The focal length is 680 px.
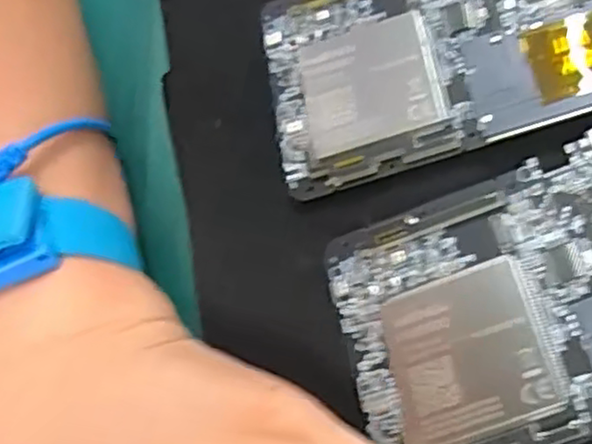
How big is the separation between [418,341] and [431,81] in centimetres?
7.6

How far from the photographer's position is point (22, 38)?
0.811 feet

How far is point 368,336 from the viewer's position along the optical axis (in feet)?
0.62

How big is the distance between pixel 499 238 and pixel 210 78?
0.11 m

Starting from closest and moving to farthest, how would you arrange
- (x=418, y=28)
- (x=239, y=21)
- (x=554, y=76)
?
(x=554, y=76), (x=418, y=28), (x=239, y=21)

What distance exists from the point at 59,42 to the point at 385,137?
0.404ft

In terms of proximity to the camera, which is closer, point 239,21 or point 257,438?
point 257,438

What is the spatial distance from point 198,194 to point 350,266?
0.06 meters

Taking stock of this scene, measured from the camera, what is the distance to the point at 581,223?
170mm

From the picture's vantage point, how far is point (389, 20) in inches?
8.20

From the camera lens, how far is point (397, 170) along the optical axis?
0.649 ft

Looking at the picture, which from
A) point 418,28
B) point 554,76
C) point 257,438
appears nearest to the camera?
point 257,438

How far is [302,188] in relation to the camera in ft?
0.69

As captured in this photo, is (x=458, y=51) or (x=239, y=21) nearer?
(x=458, y=51)

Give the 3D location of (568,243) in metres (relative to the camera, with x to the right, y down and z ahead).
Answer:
(0.073, 0.006, 0.170)

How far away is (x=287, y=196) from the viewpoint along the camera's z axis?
213mm

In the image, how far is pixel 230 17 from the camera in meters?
0.24

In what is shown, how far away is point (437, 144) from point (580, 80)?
0.04m

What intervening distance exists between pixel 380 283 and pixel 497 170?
46 mm

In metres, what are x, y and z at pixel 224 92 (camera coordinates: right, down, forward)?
(-0.022, -0.044, 0.234)

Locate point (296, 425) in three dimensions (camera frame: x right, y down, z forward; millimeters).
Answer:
(2, 45, 160)

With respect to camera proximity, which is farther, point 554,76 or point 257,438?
point 554,76

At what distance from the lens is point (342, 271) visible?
0.20 m
